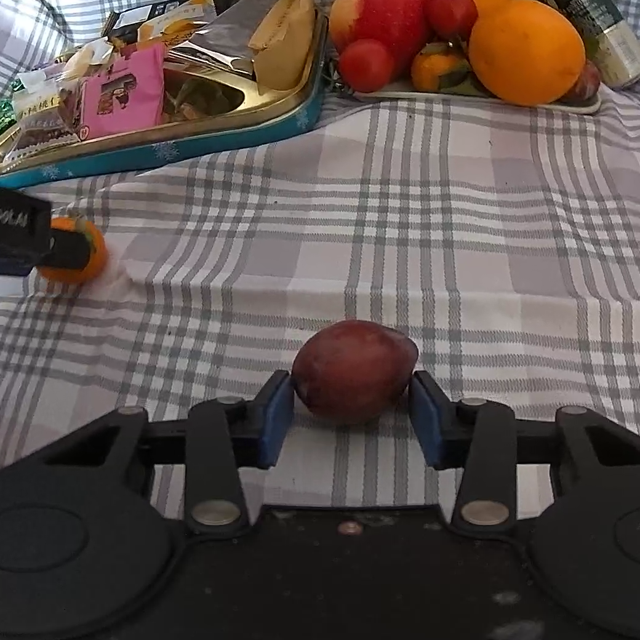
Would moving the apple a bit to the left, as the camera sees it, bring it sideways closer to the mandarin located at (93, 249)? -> Yes.
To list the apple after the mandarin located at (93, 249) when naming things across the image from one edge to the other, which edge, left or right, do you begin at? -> Left.
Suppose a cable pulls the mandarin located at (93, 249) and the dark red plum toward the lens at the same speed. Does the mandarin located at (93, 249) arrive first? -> No.
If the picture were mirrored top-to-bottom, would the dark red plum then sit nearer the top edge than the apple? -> Yes.
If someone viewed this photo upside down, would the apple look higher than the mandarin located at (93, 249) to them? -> No.
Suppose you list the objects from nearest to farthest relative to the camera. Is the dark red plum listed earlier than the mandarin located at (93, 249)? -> Yes.
